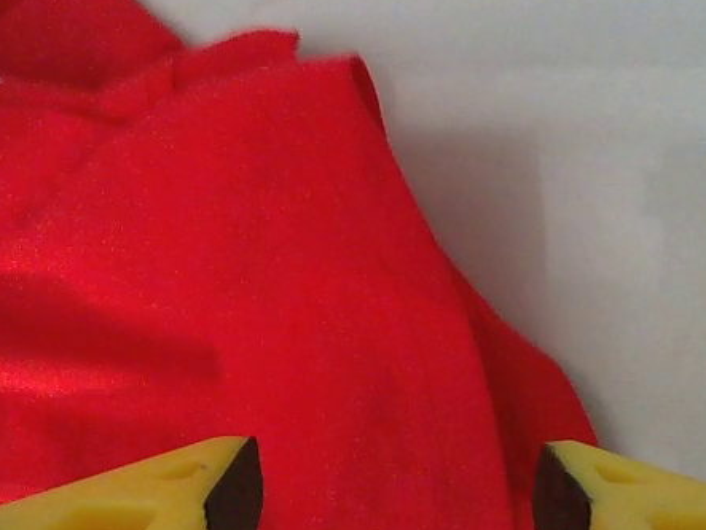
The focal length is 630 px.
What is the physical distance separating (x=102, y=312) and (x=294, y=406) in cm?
5.5

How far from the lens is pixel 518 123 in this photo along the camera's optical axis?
0.143 metres

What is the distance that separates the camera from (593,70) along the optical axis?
13.4 cm

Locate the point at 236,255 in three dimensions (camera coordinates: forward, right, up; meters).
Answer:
(0.148, -0.027, 0.002)

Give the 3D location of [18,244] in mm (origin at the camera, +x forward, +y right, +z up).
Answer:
(164, -85, 5)

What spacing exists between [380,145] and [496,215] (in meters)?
0.034

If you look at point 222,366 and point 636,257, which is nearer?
point 636,257

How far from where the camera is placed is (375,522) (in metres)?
0.149

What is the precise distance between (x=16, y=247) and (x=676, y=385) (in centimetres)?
16.2

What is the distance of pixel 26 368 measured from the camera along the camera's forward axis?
6.81 inches

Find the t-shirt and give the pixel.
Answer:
[203,263]

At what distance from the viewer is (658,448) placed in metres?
0.135

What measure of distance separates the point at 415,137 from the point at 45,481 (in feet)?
0.444

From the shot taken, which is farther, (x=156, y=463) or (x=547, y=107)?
(x=547, y=107)

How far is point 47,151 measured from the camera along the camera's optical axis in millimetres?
160

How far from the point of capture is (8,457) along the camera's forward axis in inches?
6.97

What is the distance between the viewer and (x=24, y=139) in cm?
16.1

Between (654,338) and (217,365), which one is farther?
(217,365)
